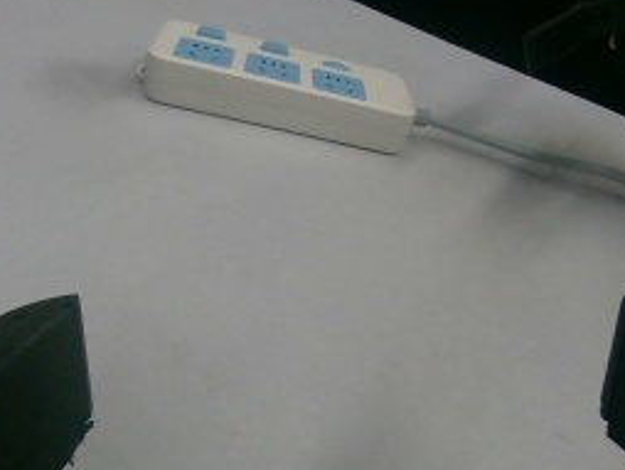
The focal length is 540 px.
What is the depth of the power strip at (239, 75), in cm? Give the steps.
Real span: about 16.2 cm
Opposite edges: (145, 54), (414, 115)
Span in pixels = sqrt((414 - 145)^2 + (115 - 54)^2) = 276 px
Distance from the camera = focal length * real span / span in pixels = 540 * 16.2 / 276 = 31.7 cm
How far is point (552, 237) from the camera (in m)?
0.32
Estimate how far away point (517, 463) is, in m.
0.19
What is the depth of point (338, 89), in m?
0.32
